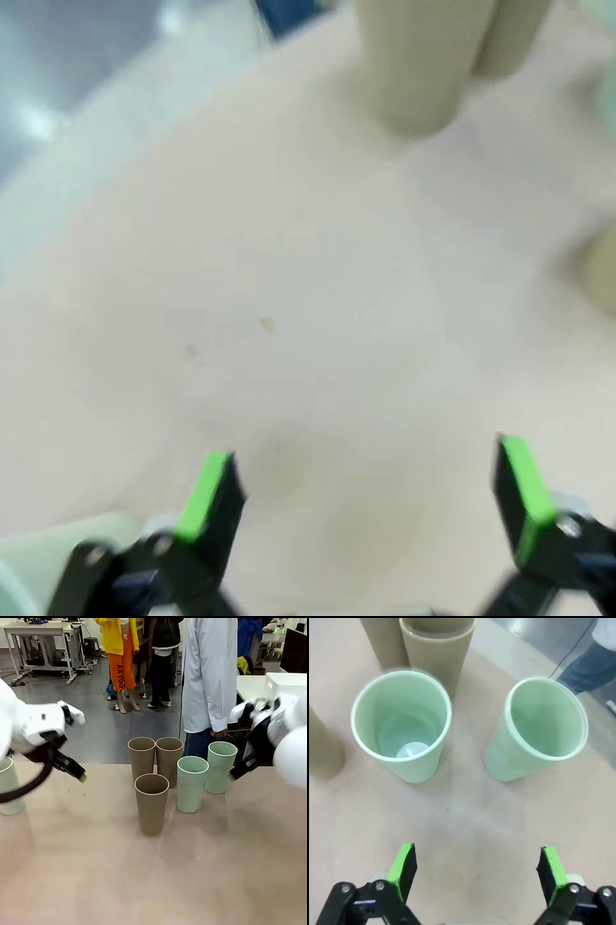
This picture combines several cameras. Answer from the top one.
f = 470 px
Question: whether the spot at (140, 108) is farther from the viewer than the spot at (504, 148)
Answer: Yes

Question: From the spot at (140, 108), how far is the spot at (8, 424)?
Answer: Close to 136.4cm.

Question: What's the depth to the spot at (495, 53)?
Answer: It's about 29.4cm away.

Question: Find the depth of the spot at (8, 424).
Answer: Approximately 34.5cm.

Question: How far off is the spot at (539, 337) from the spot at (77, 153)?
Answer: approx 159.4cm

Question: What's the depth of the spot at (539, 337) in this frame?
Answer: The spot at (539, 337) sits about 29.7cm away.

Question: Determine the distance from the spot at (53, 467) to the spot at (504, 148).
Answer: Looks like 44.4cm.

